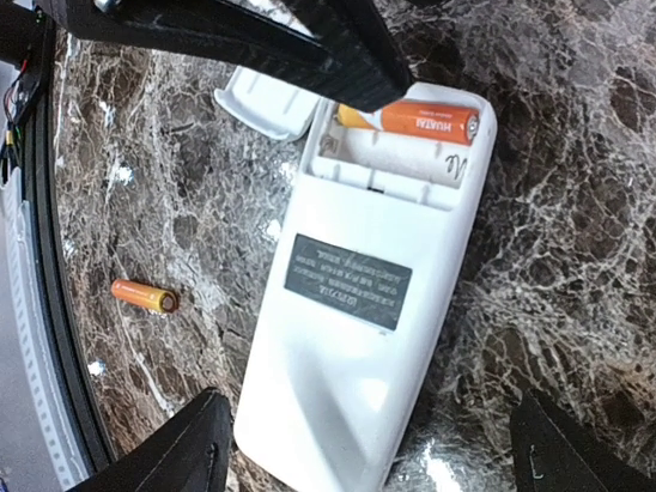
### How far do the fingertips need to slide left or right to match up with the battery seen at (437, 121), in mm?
right: 17

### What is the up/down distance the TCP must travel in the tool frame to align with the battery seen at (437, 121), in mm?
up: 62

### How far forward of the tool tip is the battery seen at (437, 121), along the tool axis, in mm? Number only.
42

